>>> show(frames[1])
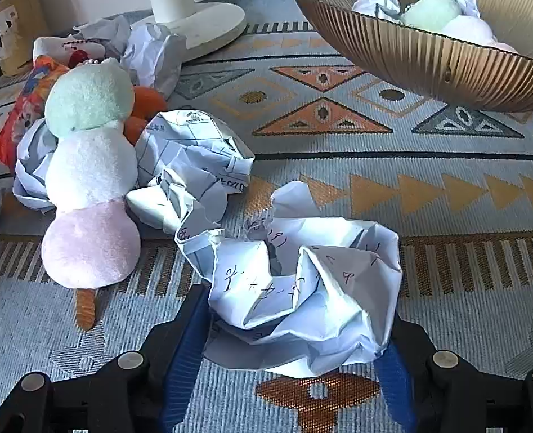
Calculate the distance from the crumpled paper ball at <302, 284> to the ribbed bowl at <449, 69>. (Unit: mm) 138 mm
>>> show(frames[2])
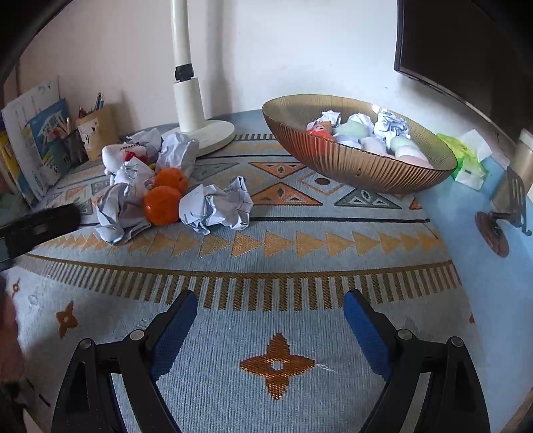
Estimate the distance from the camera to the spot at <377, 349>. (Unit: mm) 66 mm
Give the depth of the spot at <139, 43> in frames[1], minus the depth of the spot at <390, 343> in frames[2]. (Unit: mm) 164 mm
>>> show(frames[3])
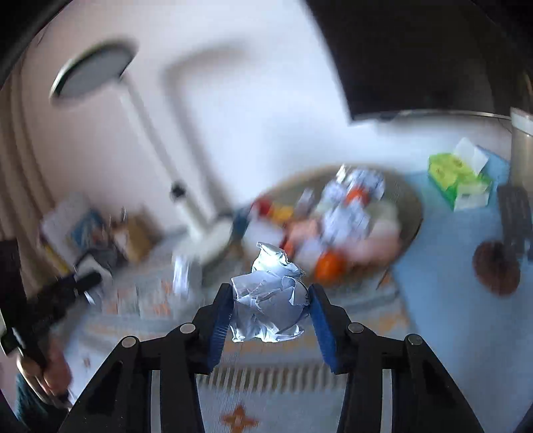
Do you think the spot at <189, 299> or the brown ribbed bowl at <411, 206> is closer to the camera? the brown ribbed bowl at <411, 206>
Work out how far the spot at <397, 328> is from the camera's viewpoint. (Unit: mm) 169 mm
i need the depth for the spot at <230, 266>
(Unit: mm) 356 mm
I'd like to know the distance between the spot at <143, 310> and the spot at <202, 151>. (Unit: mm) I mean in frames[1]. 78 mm
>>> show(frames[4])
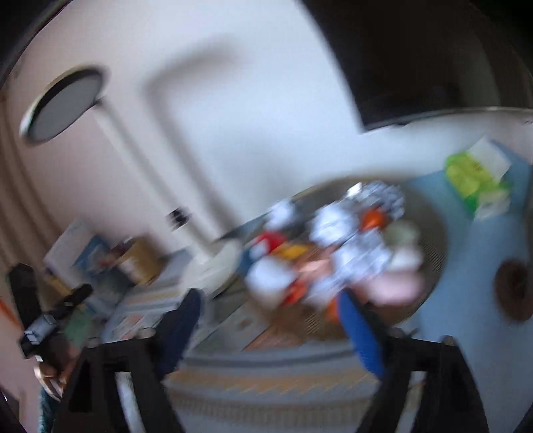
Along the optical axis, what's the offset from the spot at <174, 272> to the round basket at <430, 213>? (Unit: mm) -306 mm
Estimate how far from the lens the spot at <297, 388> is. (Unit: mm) 185 mm
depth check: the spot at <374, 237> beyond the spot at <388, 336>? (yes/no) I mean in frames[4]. yes
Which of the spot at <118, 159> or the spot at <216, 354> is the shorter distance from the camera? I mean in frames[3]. the spot at <216, 354>
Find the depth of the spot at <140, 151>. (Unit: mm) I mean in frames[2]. 196 mm
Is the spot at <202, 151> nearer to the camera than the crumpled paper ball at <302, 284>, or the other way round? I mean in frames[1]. the crumpled paper ball at <302, 284>
